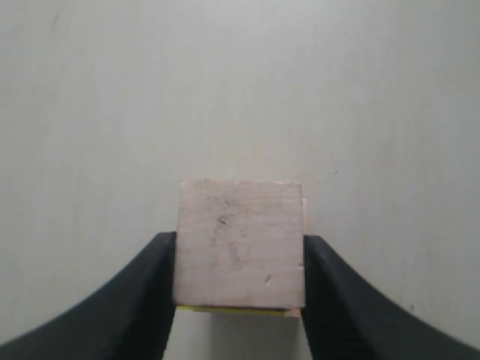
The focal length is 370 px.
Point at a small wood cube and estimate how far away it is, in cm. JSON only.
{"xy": [238, 254], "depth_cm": 10.0}
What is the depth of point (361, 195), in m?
0.347
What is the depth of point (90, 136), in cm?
39.2
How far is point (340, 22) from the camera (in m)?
0.403
